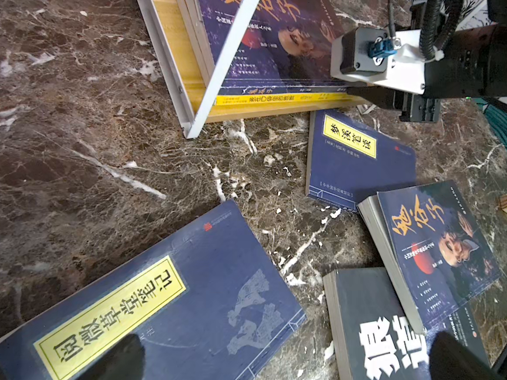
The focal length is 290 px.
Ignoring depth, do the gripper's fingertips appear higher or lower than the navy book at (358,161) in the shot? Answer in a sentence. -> In the shot, the gripper's fingertips appear lower than the navy book at (358,161).
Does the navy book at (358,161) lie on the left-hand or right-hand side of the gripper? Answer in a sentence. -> Relative to the gripper, the navy book at (358,161) is on the right.
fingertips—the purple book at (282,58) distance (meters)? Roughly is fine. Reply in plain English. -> Straight-line range from the fingertips to the purple book at (282,58): 0.29 m.
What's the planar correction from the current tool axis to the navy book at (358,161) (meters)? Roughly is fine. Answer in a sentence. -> It's 0.11 m right and 0.07 m down in the gripper's frame.
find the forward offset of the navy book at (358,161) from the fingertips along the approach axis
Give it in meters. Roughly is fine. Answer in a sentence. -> Only counting the approach direction, the navy book at (358,161) is forward of the fingertip plane by 0.31 m.
